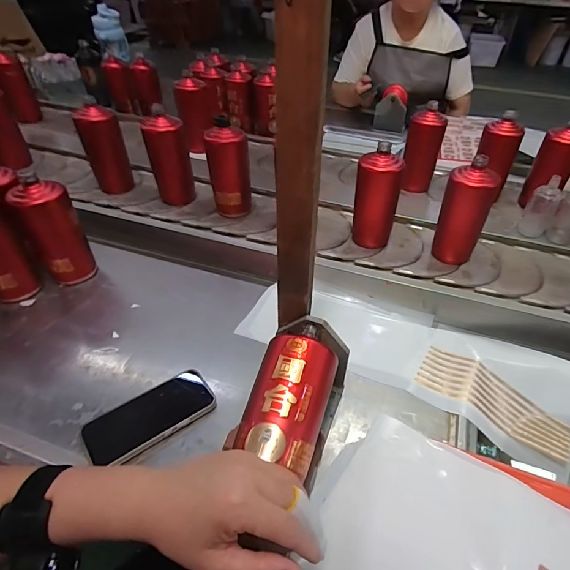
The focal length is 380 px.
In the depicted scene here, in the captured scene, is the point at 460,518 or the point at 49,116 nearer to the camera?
the point at 460,518

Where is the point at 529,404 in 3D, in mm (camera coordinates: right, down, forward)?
(359, 175, 518)

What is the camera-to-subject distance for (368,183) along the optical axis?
0.683 metres

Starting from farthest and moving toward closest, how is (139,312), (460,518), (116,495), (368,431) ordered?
(139,312) → (368,431) → (460,518) → (116,495)

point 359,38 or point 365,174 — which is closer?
point 365,174

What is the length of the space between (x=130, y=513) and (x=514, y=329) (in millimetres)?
617

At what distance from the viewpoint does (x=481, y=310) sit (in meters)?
0.634

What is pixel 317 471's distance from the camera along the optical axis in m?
0.439

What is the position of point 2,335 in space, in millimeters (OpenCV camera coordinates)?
(-430, 80, 617)

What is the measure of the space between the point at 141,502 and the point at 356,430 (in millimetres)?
284

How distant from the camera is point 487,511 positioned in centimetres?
38.4

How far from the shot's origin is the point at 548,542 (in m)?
0.350

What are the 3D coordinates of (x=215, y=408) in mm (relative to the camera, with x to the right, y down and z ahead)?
(-91, 165, 507)

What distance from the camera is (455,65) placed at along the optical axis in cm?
129.3

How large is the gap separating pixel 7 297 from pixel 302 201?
1.849ft

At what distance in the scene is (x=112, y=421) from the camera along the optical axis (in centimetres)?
48.9

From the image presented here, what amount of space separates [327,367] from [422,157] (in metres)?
0.659

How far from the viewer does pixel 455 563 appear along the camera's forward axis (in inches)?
14.29

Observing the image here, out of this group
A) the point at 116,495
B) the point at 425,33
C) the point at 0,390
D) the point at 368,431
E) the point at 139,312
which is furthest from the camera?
the point at 425,33

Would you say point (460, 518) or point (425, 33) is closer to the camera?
point (460, 518)

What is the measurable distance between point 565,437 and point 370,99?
109.5 cm

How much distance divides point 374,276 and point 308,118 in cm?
41.1

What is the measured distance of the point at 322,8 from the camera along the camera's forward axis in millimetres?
289
